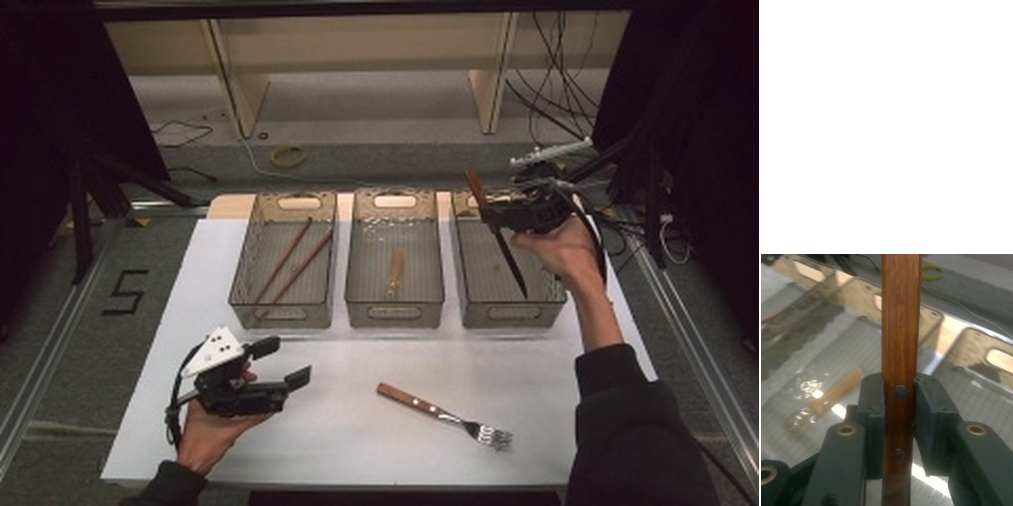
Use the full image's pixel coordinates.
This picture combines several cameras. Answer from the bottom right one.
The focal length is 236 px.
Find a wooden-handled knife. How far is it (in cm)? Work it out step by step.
Position in the image: (899, 354)
Edges: (882, 376), (915, 376)
Apparent size = 915 - 882 = 33 px
Actual size ≈ 1.2 cm
Depth = focal length × actual size / apparent size = 236 × 1.2 / 33 = 8.6 cm
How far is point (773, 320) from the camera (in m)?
0.312
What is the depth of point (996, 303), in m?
1.369
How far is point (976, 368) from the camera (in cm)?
32.4
